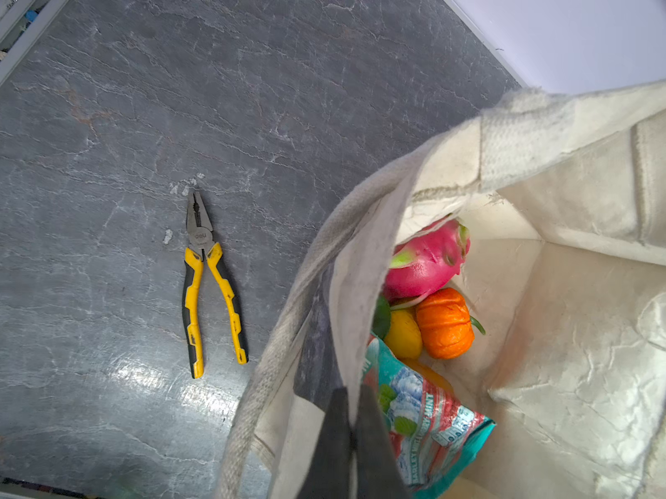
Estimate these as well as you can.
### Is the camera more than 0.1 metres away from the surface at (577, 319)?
yes

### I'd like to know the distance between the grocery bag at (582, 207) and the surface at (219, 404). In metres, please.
about 0.37 metres

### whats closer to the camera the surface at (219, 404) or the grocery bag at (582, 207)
the grocery bag at (582, 207)

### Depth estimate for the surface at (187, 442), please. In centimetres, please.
about 30 centimetres

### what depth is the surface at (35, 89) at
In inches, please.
about 11 inches

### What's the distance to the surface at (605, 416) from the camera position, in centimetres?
about 20 centimetres

